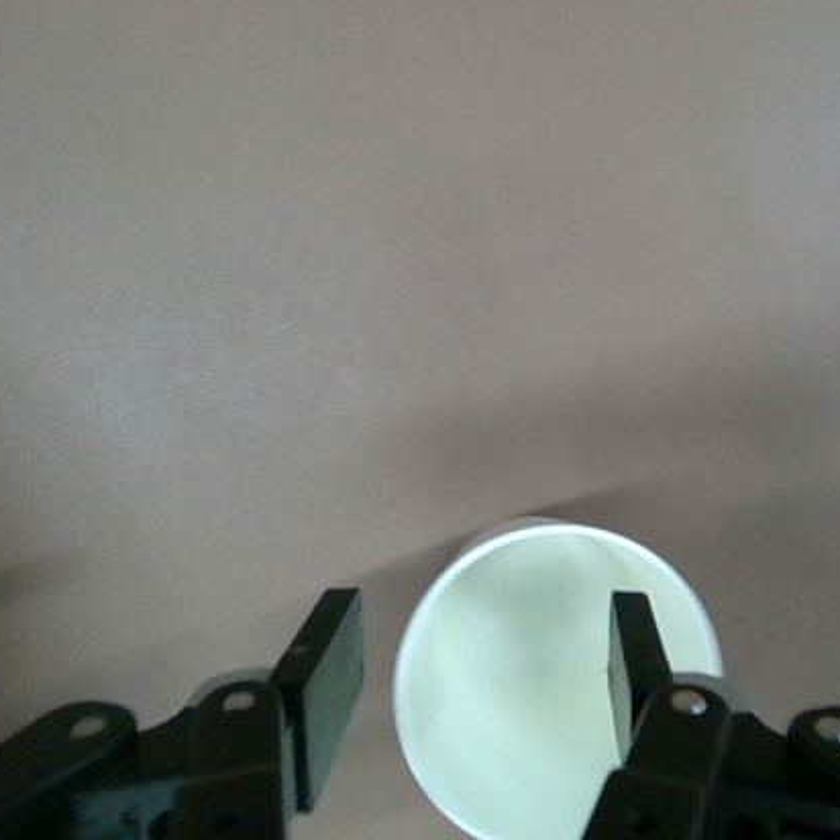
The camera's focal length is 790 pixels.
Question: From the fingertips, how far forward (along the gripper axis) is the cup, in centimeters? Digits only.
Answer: 6.8

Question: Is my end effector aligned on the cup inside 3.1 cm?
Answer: no

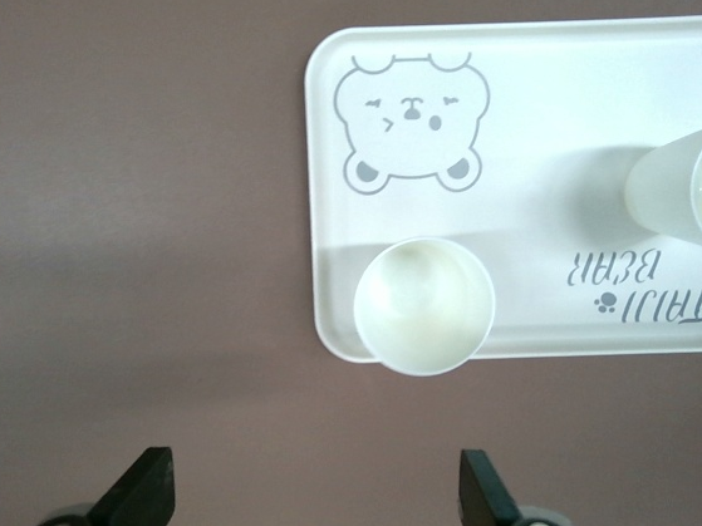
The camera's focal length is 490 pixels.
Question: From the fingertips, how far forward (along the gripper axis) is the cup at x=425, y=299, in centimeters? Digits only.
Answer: 18.7

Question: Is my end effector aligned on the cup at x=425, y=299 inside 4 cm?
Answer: no

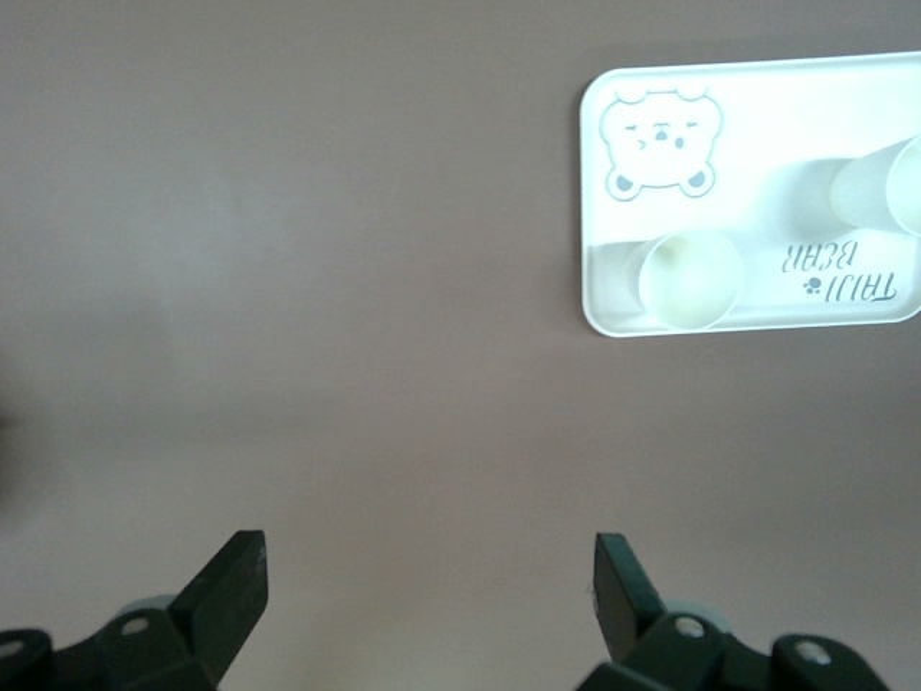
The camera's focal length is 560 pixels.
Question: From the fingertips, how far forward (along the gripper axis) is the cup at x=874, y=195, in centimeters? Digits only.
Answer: 26.8

